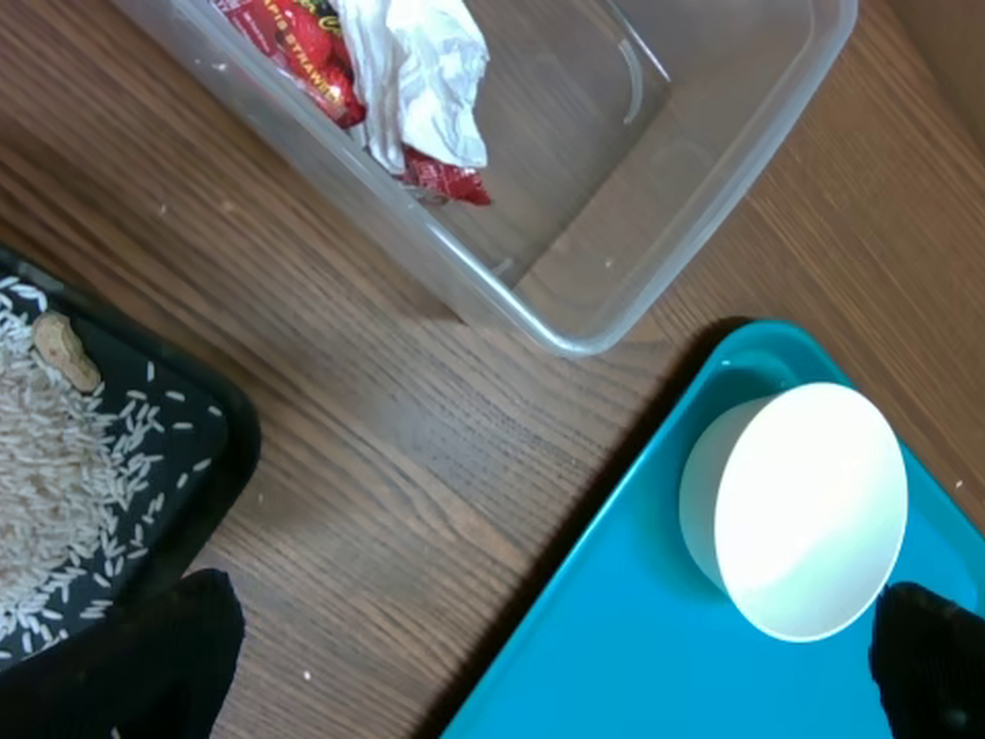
To grab the teal tray at (635,657), do I steer left or right? right
left or right of the jaws: the white cup right
State whether the black tray at (120,341) appears left or right of the gripper. left
Along the approach direction, how far is the white cup past the fingertips? 21.4 cm
up or down in the cam view to aim at the teal tray at (635,657) down
